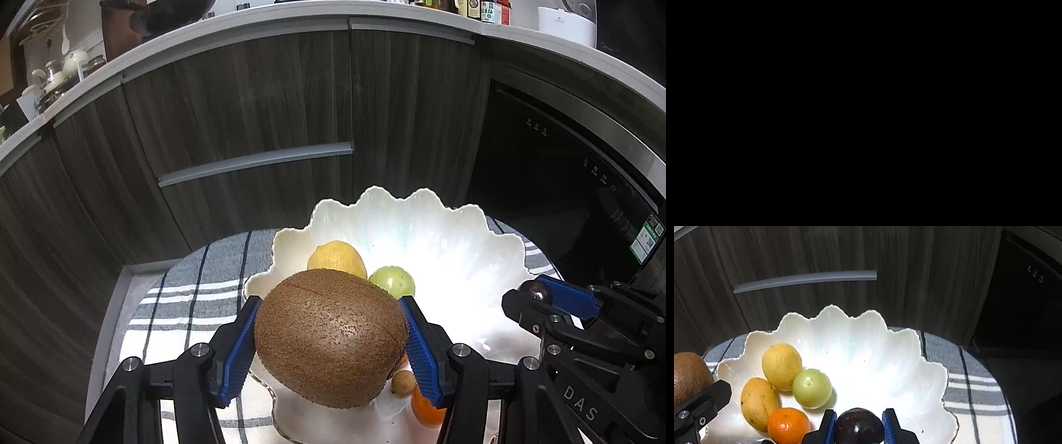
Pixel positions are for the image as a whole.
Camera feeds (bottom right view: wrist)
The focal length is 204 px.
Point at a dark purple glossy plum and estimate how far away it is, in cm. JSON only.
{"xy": [858, 432], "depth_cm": 10.3}
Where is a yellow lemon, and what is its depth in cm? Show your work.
Pixel: (782, 366)
Edge pixels: (771, 385), (790, 344)
Size in the image = sqrt((790 - 771)^2 + (385 - 344)^2) = 45 px
Real size: about 5.7 cm
Depth = focal length * real size / size in the image = 204 * 5.7 / 45 = 25.8 cm
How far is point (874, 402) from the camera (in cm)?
25.2
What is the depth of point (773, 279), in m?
0.667
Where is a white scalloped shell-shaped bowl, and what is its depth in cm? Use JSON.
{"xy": [888, 346], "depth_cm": 25.9}
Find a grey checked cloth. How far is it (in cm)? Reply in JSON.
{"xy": [974, 395], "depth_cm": 25.1}
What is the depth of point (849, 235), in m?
0.542
